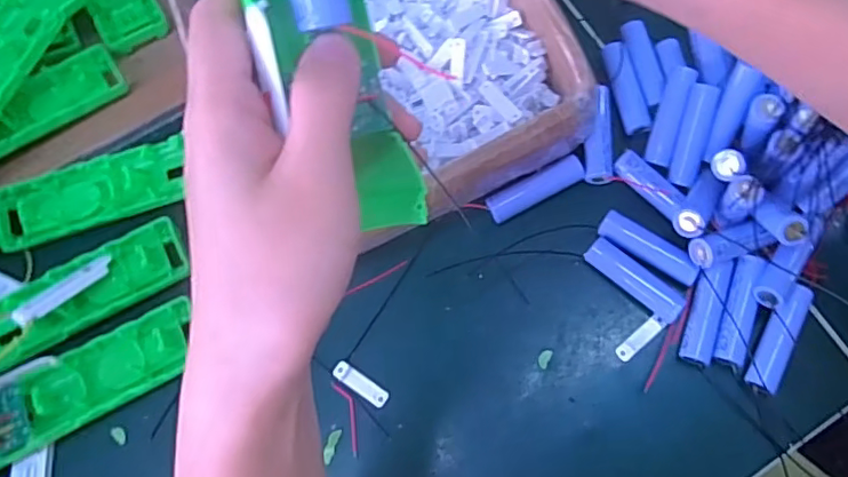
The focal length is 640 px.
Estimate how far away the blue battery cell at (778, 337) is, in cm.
37.8
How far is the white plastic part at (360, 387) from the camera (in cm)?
38.4
